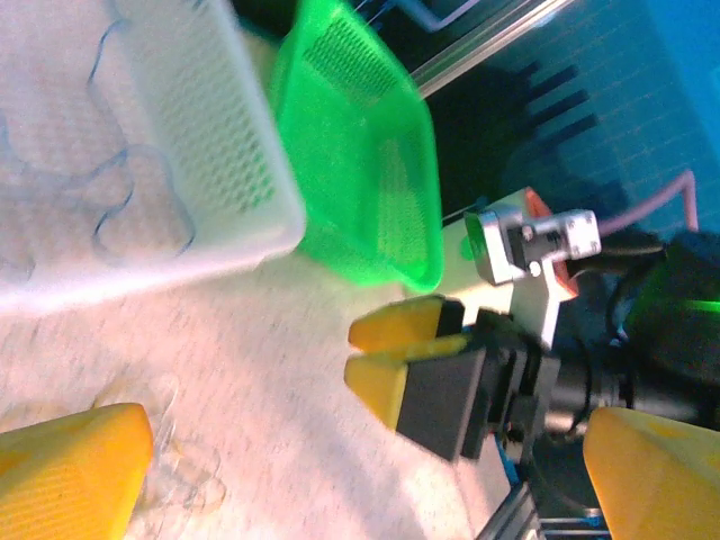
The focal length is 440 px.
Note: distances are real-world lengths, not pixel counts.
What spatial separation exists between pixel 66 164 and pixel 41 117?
38 millimetres

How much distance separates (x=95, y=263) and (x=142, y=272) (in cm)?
11.0

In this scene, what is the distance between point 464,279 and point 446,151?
1.096 ft

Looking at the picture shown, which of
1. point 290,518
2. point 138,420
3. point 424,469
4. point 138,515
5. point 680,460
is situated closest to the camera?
point 680,460

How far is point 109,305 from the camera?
1.041ft

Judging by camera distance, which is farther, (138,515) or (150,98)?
(150,98)

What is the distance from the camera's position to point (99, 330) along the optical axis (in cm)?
30.6

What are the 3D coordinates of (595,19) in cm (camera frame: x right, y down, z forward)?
(35.7, -37.8, 65.5)

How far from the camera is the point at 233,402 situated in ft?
1.21

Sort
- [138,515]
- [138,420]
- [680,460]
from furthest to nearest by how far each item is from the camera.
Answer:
[138,515] → [138,420] → [680,460]

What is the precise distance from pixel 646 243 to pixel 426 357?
0.42m

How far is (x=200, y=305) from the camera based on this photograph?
0.38 meters

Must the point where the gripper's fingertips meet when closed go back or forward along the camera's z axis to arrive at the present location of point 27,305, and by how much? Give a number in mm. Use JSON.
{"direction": "forward", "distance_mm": 99}

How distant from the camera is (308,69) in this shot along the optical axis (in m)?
0.63

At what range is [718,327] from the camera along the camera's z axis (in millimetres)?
203

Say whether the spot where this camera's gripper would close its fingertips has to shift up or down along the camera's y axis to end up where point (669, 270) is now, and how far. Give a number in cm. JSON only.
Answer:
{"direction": "up", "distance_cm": 3.4}

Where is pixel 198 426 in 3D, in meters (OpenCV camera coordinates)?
(-0.125, 0.122, 0.338)

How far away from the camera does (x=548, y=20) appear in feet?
2.28

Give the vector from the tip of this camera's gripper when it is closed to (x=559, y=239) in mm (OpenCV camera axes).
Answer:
(100, -50, 129)

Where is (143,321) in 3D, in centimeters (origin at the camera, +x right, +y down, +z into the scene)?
(-16.5, 4.0, 33.3)

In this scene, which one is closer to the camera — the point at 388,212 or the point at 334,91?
the point at 388,212

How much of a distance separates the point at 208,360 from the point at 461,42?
674mm

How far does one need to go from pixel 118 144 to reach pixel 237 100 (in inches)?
4.11

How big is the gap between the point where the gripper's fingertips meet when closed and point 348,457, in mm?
386

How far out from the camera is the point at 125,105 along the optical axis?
14.73 inches

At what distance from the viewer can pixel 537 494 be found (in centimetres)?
71.7

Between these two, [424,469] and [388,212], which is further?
[388,212]
